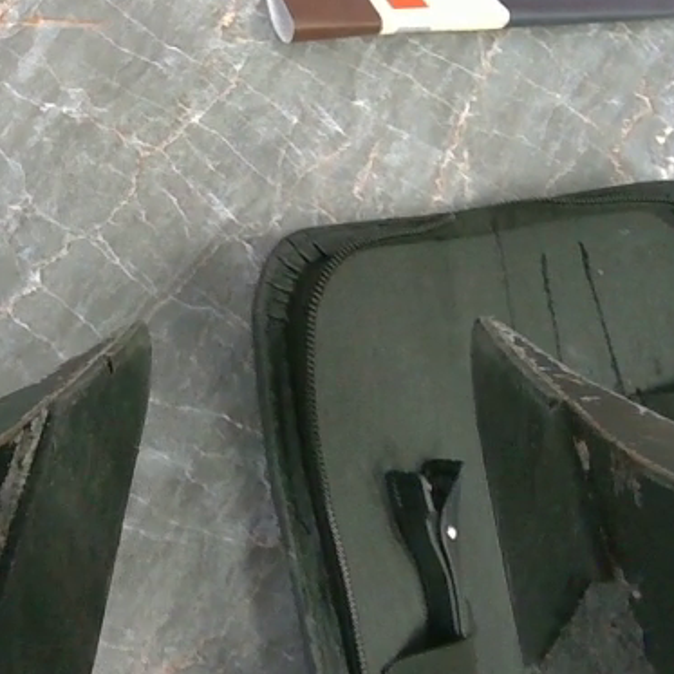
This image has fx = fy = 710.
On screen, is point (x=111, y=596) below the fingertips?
Yes.

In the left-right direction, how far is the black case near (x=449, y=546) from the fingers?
0.039 m right.

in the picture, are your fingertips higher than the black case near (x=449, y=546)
Yes.

